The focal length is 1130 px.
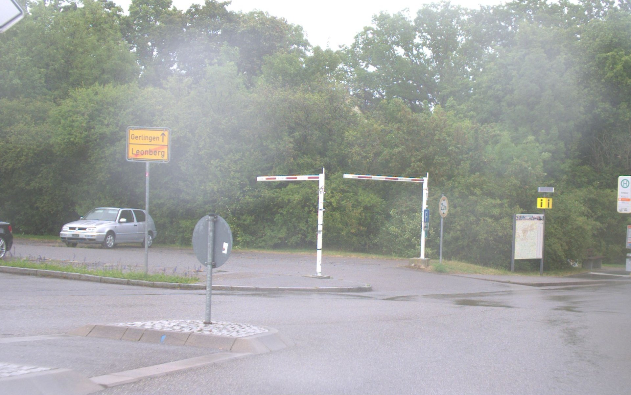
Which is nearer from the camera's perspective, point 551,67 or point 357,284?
point 357,284

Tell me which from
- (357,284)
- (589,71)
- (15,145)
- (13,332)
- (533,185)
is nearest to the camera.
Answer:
(13,332)

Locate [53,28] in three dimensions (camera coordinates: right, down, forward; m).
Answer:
(-12.97, -8.14, 56.13)

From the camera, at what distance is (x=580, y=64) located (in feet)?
204

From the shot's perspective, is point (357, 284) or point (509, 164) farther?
point (509, 164)

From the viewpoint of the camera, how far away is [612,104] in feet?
195

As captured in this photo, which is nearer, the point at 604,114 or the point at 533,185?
the point at 533,185

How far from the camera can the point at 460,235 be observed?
1507 inches

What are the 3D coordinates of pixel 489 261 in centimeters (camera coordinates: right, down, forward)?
(608, 233, 3893)

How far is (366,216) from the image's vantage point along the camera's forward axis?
1574 inches

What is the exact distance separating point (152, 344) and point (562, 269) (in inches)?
1217

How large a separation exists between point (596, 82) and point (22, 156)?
3246 cm

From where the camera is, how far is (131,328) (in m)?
11.8

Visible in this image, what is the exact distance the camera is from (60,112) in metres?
47.5

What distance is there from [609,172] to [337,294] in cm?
4067

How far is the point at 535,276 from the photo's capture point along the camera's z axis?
110ft

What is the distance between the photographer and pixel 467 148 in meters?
40.1

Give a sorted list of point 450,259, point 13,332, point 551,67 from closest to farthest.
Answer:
point 13,332 < point 450,259 < point 551,67

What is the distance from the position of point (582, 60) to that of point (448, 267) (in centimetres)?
3352

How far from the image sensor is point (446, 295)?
75.6 feet

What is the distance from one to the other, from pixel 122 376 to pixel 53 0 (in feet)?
174

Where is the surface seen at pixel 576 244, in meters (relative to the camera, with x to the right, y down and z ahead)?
(9.56, 1.84, 40.85)

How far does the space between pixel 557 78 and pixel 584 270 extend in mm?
18028
